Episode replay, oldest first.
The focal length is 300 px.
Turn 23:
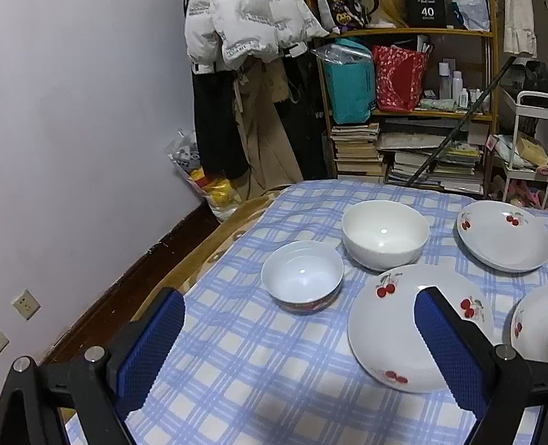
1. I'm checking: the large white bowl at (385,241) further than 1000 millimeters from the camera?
no
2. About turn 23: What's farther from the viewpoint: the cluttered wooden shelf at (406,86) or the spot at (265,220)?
the cluttered wooden shelf at (406,86)
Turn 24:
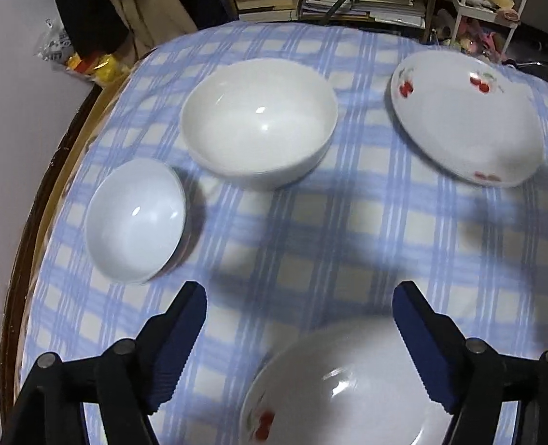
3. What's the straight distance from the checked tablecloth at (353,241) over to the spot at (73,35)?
1010 millimeters
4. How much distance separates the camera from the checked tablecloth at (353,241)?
244 millimeters
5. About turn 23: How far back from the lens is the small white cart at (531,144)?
706 millimeters
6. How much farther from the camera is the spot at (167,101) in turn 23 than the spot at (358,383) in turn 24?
950 millimeters
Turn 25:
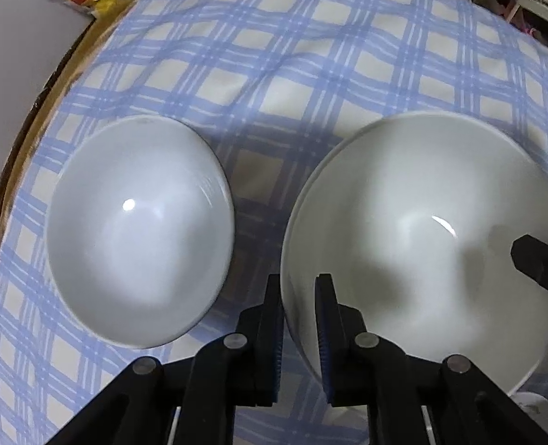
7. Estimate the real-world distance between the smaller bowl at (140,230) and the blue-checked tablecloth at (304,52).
168 millimeters
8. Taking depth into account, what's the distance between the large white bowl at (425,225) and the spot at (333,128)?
82 millimeters
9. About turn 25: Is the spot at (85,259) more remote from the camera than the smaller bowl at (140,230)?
no
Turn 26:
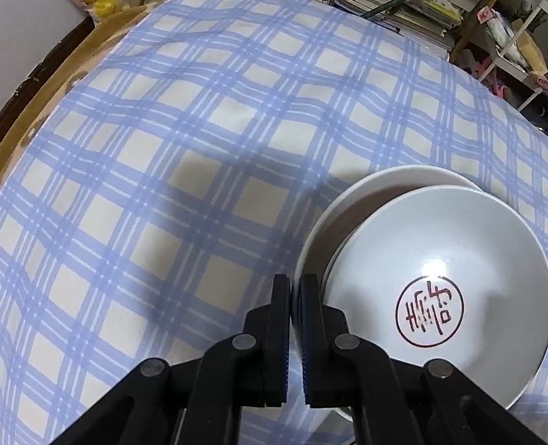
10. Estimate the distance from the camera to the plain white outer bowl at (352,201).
129 millimeters
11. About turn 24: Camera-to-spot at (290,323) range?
234 millimeters
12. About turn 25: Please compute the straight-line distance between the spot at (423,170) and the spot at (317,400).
139 millimeters
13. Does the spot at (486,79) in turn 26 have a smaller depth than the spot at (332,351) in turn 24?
no
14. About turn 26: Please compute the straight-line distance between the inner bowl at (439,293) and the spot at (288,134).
151 millimeters
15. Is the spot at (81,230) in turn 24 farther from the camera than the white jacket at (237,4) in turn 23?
no
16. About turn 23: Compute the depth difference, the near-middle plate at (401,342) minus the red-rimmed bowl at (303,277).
-118 millimeters
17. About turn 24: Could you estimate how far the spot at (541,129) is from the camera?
216 millimeters
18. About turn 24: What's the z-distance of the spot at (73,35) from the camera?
641 millimeters
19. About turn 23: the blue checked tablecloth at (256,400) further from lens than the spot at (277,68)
no
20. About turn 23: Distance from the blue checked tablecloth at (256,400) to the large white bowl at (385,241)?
318 millimeters
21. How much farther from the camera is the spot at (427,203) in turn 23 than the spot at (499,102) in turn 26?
260 millimeters
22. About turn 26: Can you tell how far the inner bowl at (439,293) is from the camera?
139 millimeters
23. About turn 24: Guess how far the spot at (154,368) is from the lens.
68 millimeters
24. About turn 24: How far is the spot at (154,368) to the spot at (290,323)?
178 millimeters
